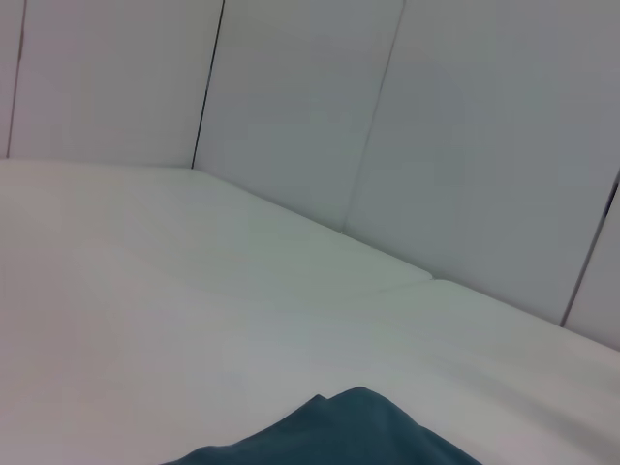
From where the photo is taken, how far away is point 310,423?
16.59 inches

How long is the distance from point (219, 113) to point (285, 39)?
0.208 m

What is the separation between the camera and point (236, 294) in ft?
2.071

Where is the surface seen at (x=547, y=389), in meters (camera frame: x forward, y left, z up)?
(0.596, -0.244, -0.154)

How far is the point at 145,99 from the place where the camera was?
1.090 meters

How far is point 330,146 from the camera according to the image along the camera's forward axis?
104.0 centimetres

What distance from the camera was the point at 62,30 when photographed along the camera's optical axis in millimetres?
929

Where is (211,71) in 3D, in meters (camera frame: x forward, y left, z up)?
(1.186, 0.184, 0.331)

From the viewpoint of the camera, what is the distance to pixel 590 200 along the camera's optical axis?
0.794m

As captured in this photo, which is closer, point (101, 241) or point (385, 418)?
point (385, 418)

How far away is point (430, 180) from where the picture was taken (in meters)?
0.931

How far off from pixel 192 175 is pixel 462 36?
565mm

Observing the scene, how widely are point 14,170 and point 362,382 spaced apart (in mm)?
644

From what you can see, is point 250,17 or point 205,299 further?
point 250,17

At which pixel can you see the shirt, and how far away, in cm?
[339,436], 41.6 cm

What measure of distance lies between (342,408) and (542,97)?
575 millimetres

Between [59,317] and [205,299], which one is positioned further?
[205,299]

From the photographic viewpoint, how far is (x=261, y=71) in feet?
3.666
